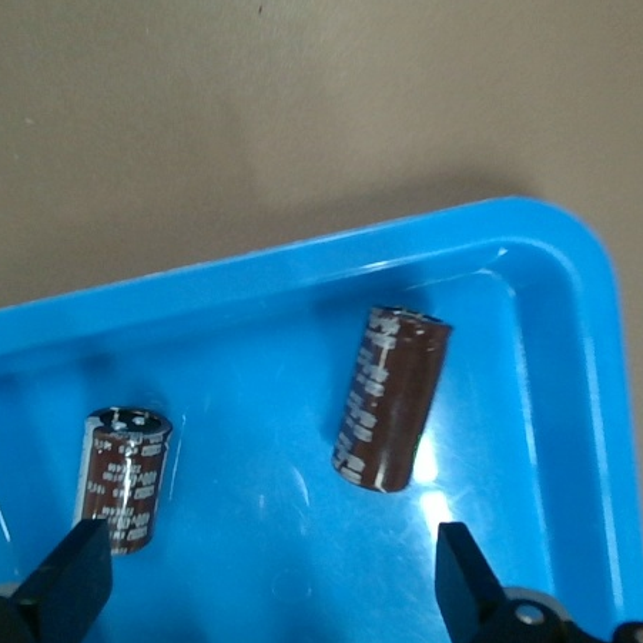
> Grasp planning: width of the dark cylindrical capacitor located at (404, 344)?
2.8 cm
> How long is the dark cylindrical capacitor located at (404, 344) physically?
6.2 cm, roughly.
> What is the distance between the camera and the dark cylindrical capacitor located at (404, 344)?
I'd say 18.1 cm.
